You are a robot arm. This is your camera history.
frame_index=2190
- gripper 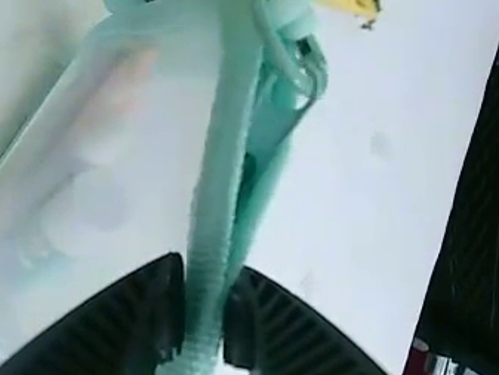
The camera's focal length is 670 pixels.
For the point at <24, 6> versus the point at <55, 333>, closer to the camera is the point at <55, 333>.
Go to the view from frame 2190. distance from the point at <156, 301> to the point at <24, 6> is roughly 7.4 in
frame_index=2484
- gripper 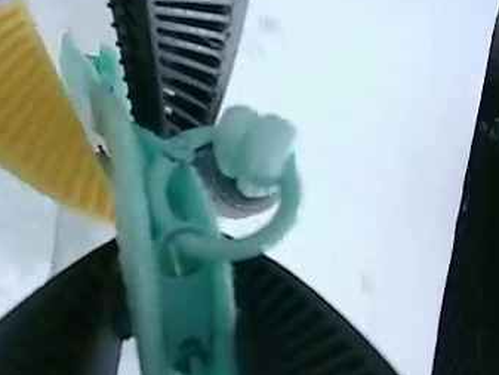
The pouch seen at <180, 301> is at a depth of 4.7 in.
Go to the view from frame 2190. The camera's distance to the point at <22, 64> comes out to 10.6 in.
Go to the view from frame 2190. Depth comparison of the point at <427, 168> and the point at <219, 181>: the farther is the point at <427, 168>.
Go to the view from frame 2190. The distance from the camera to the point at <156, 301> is 4.5 in.
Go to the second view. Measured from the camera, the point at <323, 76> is 17.7 in away.
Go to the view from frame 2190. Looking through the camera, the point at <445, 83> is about 16.8 in away.
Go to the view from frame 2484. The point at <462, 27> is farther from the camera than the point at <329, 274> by 3.5 in.
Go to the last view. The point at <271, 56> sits 16.2 in from the camera.
